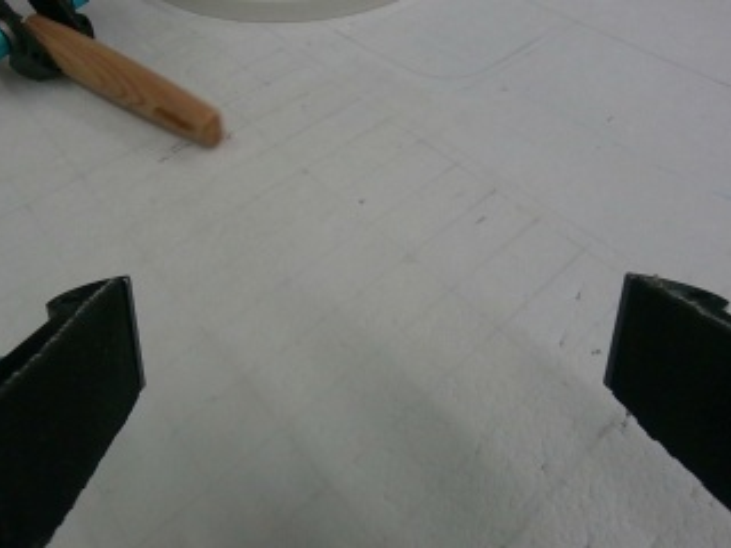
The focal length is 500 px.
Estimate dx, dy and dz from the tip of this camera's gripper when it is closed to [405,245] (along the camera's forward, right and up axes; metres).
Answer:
(0.064, 0.016, 0.016)

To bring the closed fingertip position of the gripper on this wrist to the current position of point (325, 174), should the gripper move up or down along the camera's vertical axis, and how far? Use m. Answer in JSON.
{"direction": "up", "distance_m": 0.046}

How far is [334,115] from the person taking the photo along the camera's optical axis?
0.221 metres

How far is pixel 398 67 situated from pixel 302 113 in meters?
0.057

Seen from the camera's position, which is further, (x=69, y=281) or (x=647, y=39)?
(x=647, y=39)

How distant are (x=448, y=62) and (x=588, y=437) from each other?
7.22 inches

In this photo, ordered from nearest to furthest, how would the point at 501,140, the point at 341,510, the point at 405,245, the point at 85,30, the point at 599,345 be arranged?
the point at 341,510, the point at 599,345, the point at 405,245, the point at 501,140, the point at 85,30

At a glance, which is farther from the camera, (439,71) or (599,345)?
(439,71)

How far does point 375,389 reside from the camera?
14.5 centimetres

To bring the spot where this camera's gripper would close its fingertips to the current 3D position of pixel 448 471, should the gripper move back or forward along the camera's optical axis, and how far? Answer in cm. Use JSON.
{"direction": "forward", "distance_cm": 1.9}

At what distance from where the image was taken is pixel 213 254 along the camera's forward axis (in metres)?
0.172

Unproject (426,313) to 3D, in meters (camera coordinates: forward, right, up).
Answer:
(0.160, 0.019, -0.013)

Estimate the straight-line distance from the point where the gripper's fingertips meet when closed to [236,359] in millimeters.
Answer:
55

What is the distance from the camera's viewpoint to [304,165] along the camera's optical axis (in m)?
0.200

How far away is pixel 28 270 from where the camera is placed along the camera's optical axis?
0.165m

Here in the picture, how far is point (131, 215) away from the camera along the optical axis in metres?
0.182

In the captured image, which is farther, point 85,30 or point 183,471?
point 85,30

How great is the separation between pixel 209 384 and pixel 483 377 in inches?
3.16

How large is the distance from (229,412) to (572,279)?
0.385 feet

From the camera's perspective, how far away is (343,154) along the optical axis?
20.5 cm

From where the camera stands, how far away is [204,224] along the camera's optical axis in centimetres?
18.0

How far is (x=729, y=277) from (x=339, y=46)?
0.195 metres

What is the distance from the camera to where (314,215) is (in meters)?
0.184

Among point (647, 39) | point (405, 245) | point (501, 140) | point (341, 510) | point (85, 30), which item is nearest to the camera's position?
point (341, 510)

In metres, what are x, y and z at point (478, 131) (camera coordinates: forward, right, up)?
(0.215, 0.047, 0.061)

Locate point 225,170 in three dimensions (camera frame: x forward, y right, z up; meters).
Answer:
(0.198, -0.057, 0.042)

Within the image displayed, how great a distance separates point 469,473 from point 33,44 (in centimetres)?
25.4
